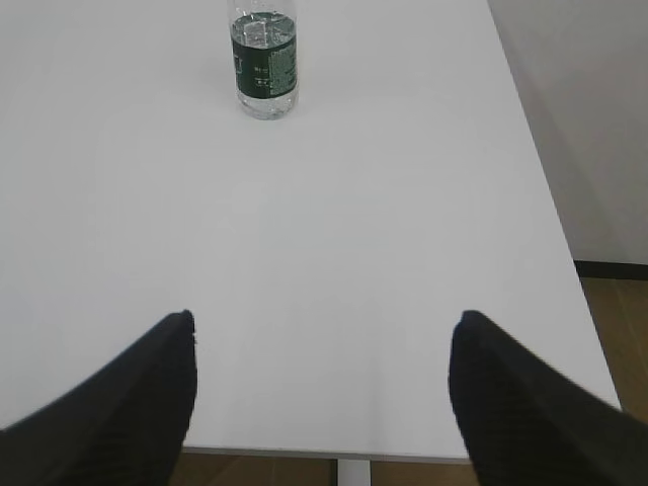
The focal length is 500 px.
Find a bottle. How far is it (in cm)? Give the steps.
Pixel: (264, 63)
Endpoints: (233, 60), (296, 58)
Apparent size = √((296 - 233)² + (60 - 58)²) = 63 px
True size ≈ 5.9 cm
Distance from the camera = focal length · true size / apparent size = 500 · 5.9 / 63 = 46.8 cm
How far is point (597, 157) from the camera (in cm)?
92.0
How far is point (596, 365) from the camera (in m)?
0.365
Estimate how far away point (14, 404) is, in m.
0.328
